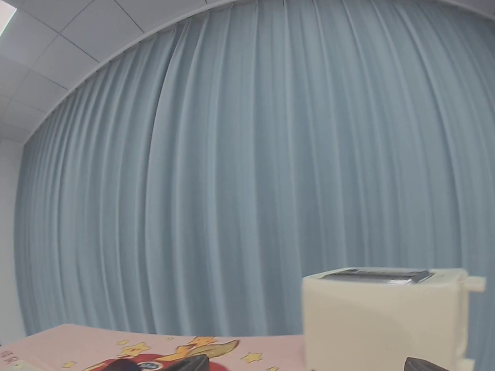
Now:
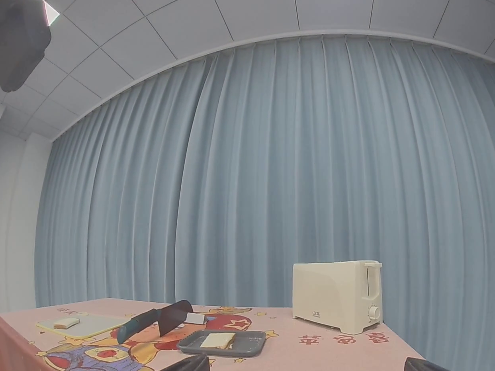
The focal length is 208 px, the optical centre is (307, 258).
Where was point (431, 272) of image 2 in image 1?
[463, 261]
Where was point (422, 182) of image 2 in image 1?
[446, 153]
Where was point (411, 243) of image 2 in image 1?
[438, 227]
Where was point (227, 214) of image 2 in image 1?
[205, 203]
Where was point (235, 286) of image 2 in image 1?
[222, 294]
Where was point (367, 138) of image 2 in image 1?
[376, 99]
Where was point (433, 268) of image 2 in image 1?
[465, 257]
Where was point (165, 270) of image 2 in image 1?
[138, 279]
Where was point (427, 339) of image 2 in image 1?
hidden
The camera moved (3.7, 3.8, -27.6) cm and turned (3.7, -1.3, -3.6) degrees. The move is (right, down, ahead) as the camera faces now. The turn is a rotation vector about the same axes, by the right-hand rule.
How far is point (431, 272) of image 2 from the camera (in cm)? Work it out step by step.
Match in image 1: (463, 261)
Lens distortion: too large to triangulate
Depth by eye ≈ 113.1 cm
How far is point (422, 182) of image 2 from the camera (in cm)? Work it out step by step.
Match in image 1: (446, 153)
Lens distortion: too large to triangulate
Depth by eye ≈ 117.1 cm
